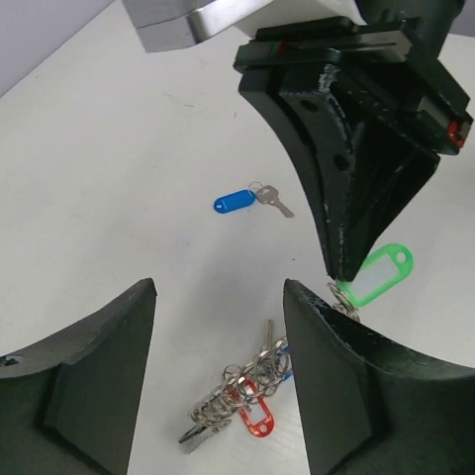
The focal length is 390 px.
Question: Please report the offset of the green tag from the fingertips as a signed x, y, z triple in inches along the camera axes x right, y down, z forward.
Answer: (3.8, -0.2, 2.7)

